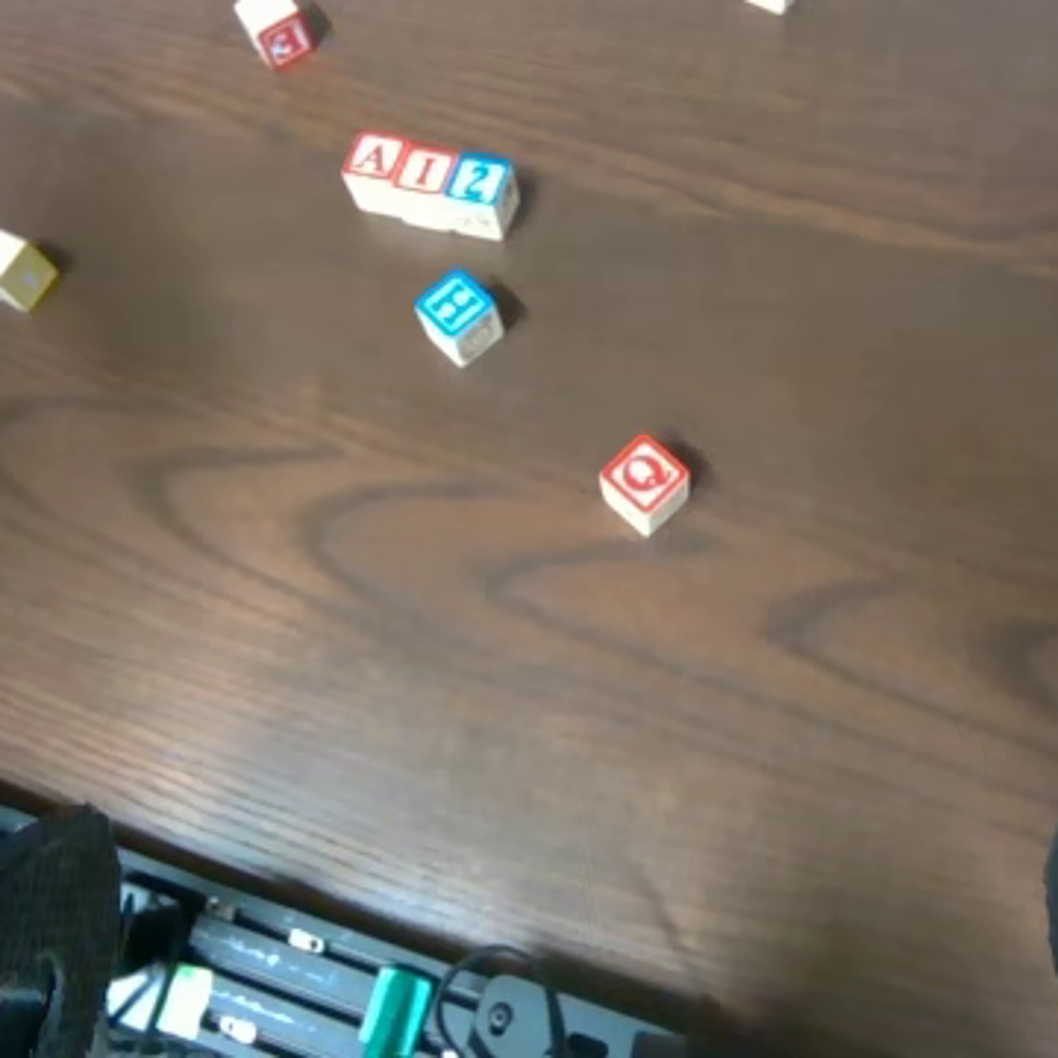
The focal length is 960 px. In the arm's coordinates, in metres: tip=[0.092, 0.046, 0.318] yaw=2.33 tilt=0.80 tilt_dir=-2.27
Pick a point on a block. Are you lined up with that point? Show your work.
Block: at (648, 474)
Going straight down, the gripper lands at: (666, 888)
Error right in the picture ~ -0.002 m
Error up in the picture ~ 0.177 m
Picture right, in the arm's axes = (cos(yaw), sin(yaw)) = (cos(2.33), sin(2.33)) = (-0.688, 0.725)
Picture up, in the arm's axes = (-sin(yaw), cos(yaw)) = (-0.725, -0.688)
Move = error right * picture right + error up * picture up = -0.002 * (-0.688, 0.725) + 0.177 * (-0.725, -0.688) = (-0.127, -0.123) m
Goal = tip + move = (0.092, 0.046) + (-0.127, -0.123) = (-0.035, -0.077) m
Distance to move = sqrt((-0.127)**2 + (-0.123)**2) = 0.177 m
Lined up (within 0.02 m)? 0.177 >= 0.02, so no
